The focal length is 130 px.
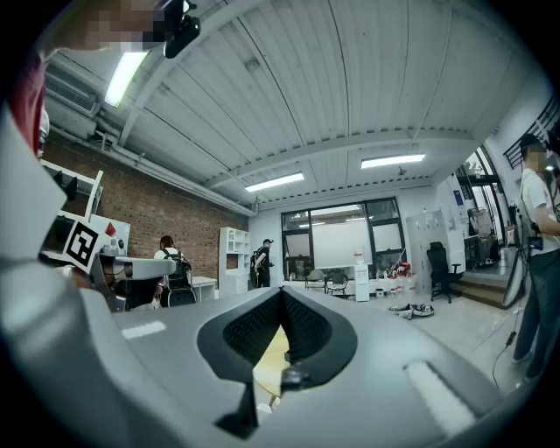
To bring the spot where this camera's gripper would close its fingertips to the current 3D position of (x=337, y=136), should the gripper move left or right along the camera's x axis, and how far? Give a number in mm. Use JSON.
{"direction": "right", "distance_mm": 844}

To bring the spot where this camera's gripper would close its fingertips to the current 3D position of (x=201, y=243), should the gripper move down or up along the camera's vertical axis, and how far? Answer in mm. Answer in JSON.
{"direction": "down", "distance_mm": 429}

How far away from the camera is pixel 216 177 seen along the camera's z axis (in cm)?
265.3

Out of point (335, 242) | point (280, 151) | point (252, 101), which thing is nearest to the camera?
point (252, 101)

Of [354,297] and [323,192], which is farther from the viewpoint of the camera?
[323,192]

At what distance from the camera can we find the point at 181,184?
7.062 feet

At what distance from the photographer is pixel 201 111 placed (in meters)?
1.199

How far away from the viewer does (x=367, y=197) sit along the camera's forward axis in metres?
3.318

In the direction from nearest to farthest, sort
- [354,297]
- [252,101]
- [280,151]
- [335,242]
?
[252,101] < [280,151] < [354,297] < [335,242]

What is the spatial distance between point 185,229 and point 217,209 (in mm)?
1064

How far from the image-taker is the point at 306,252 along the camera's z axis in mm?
3803

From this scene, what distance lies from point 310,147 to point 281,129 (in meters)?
0.540

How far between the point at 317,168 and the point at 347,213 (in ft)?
5.814

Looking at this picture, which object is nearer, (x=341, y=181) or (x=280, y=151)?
(x=280, y=151)

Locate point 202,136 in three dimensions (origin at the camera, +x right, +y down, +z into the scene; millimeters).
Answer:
(-1169, -1273, 1578)

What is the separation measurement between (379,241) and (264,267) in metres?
3.031

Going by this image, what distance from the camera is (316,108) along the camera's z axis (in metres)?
1.306

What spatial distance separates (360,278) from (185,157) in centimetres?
427.8

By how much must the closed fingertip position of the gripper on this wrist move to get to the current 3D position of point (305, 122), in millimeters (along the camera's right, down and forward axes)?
(329, -1390, 1414)

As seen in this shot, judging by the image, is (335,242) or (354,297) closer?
(354,297)

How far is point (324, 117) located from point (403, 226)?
10.876 feet

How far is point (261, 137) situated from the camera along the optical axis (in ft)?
5.774

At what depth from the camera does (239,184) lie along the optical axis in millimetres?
3040

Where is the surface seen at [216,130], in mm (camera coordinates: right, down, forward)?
(-919, -1289, 1536)

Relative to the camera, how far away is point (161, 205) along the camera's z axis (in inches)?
76.33

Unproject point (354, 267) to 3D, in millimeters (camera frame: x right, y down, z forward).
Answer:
(1634, 1011, 2662)

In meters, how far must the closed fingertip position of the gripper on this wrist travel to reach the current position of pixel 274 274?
3.994
